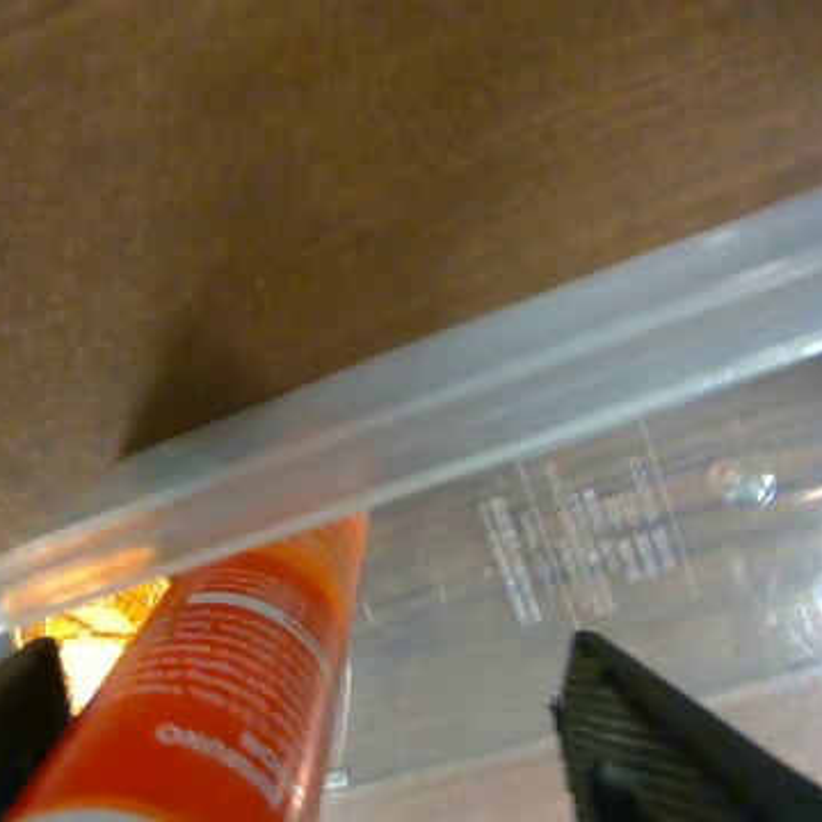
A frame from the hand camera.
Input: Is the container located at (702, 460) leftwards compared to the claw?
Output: Nope.
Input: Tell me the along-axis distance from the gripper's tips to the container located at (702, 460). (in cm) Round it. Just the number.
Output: 8
